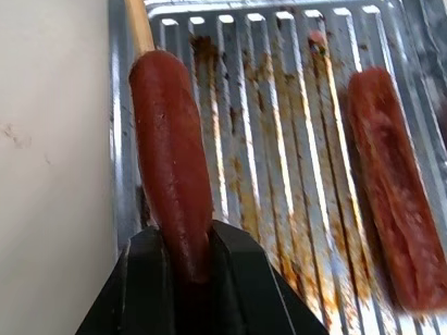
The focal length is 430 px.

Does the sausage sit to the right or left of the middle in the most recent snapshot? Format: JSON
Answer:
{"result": "right"}
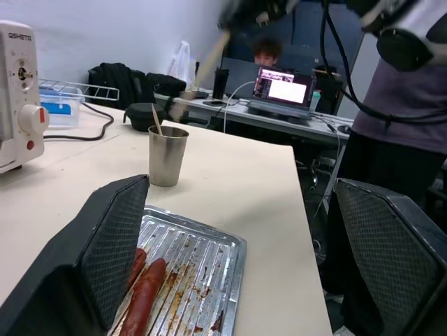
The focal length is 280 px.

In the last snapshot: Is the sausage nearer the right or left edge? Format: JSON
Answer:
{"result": "left"}
